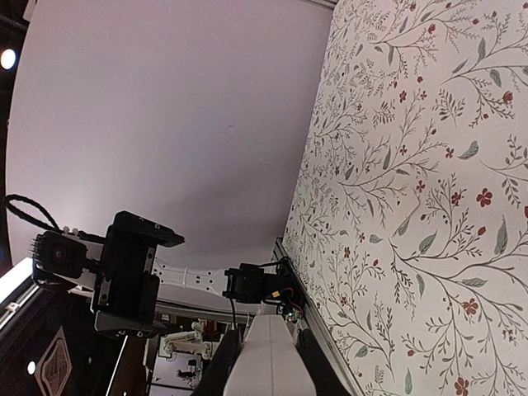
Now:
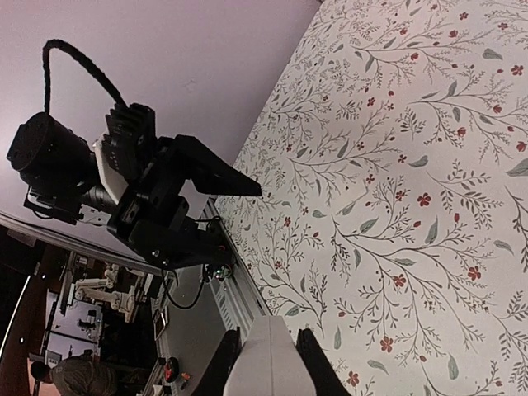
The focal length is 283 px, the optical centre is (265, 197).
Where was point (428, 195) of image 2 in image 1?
[488, 191]
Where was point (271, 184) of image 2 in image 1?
[327, 214]
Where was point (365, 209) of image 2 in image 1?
[421, 225]
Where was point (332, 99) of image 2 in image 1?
[366, 106]
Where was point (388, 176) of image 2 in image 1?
[439, 178]
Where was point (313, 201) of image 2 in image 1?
[368, 225]
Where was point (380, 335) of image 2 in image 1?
[454, 376]
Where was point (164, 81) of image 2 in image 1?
[202, 132]
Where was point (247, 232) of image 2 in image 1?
[313, 269]
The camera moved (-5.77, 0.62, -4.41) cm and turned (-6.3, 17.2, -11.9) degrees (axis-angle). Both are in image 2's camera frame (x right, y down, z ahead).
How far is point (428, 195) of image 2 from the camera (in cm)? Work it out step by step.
In image 1: (488, 191)
Lens distortion: too large to triangulate
Estimated depth: about 28.6 cm
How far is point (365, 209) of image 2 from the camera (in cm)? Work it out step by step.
In image 1: (421, 225)
Lens distortion: too large to triangulate
Estimated depth: about 36.1 cm
